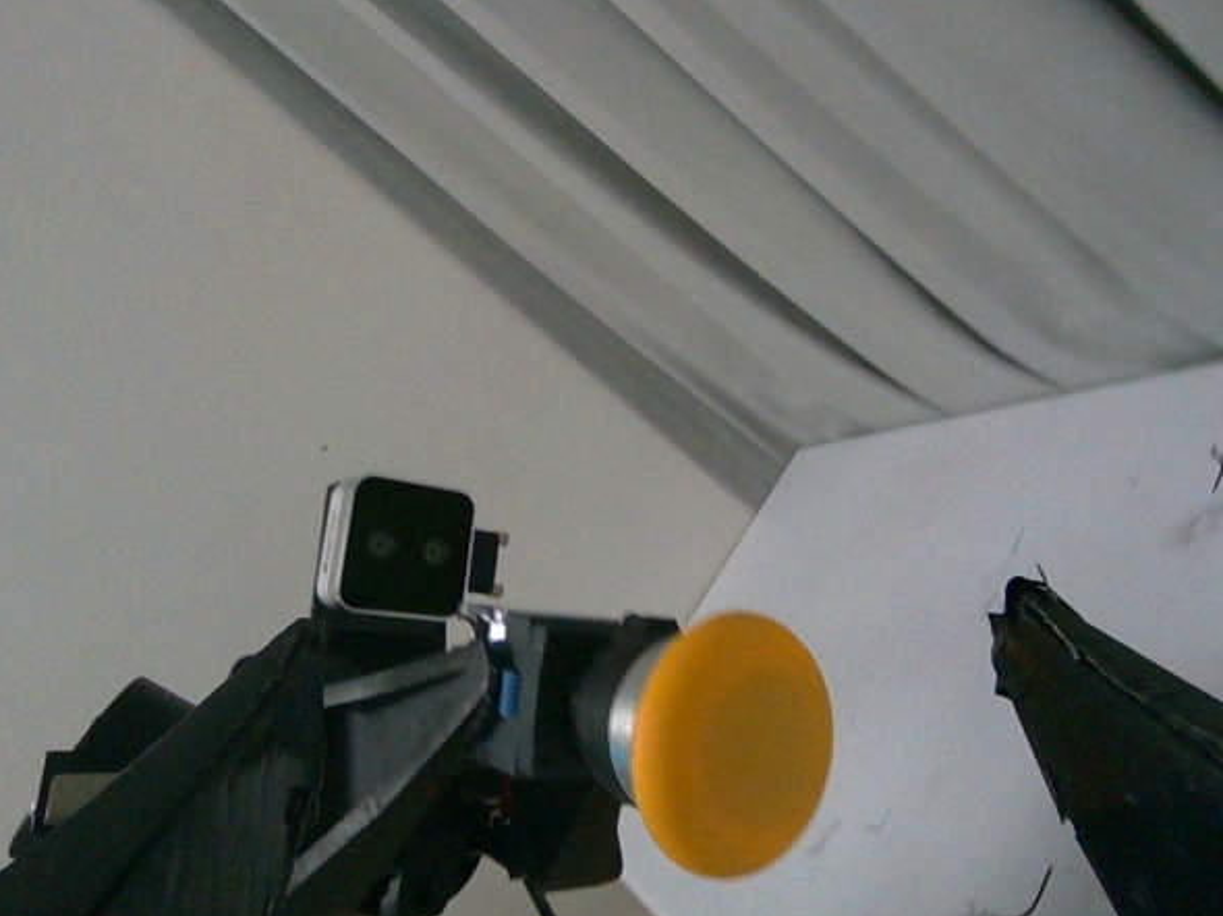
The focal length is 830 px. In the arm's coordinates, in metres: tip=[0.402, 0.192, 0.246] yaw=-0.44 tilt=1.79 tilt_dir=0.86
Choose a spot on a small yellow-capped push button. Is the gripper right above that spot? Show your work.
Small yellow-capped push button: at (732, 732)
Spot straight below the gripper: below the image
Offset right in the image ≈ -0.005 m
Offset up in the image ≈ 0.011 m
Image right, in the arm's axes = (cos(yaw), sin(yaw)) = (cos(-0.44), sin(-0.44)) = (0.905, -0.426)
Image up, in the arm's axes = (-sin(yaw), cos(yaw)) = (0.426, 0.905)
Move = offset right · image right + offset up · image up = -0.005 · (0.905, -0.426) + 0.011 · (0.426, 0.905) = (0.000, 0.012) m
New position = tip + move = (0.402, 0.192) + (0.000, 0.012) = (0.402, 0.204) m
Length of the move = √(0.000² + 0.012²) = 0.012 m
Lined up (within 0.02 m)? 0.012 < 0.02, so yes
